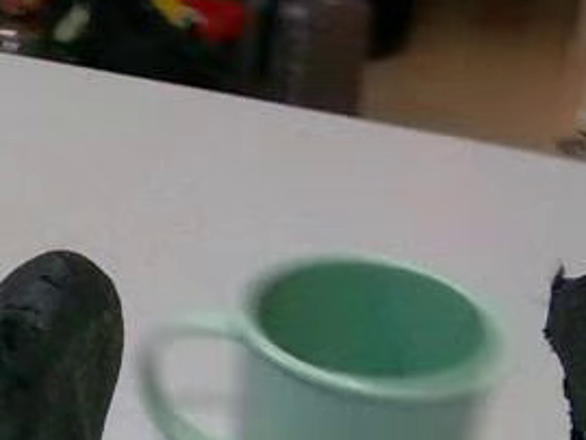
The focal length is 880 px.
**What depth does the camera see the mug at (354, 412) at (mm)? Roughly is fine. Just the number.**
240

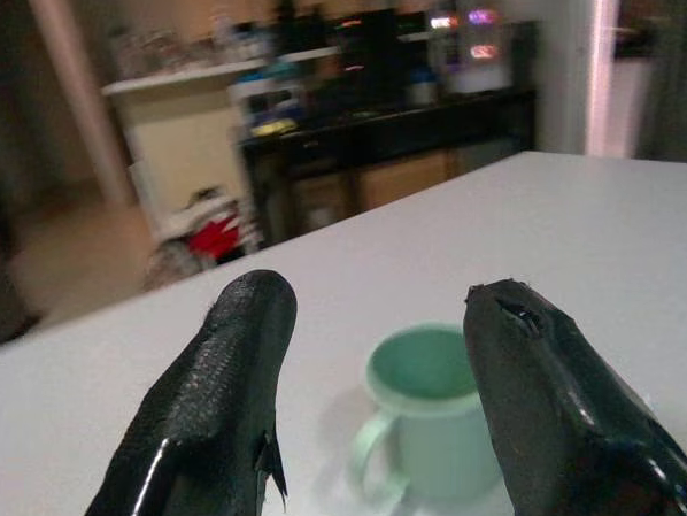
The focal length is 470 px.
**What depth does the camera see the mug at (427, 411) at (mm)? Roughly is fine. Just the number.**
250

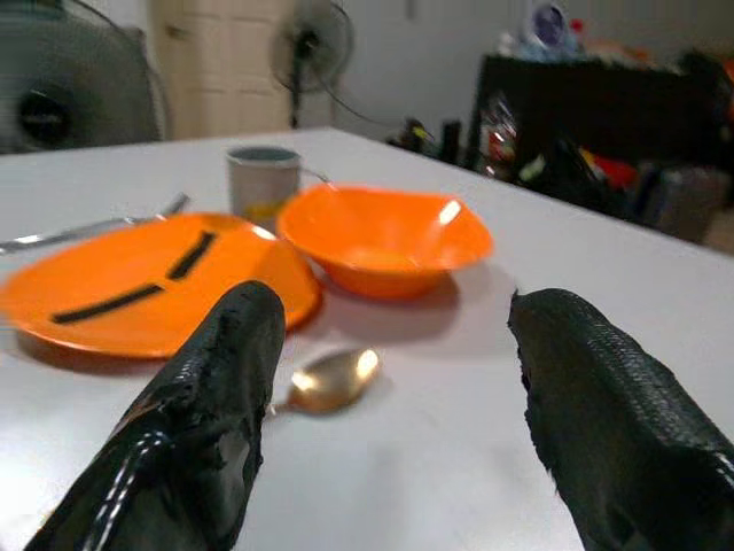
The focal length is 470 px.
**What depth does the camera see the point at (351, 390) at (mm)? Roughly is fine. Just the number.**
295

